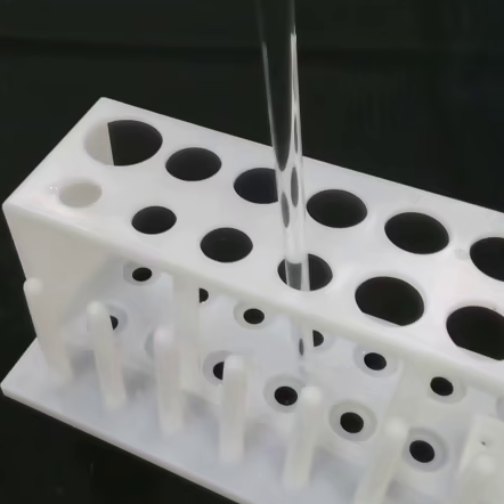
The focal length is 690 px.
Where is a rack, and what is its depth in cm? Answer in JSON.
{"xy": [173, 270], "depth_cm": 23.4}
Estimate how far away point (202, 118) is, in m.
0.419
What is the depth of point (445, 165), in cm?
38.9
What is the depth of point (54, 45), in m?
0.470
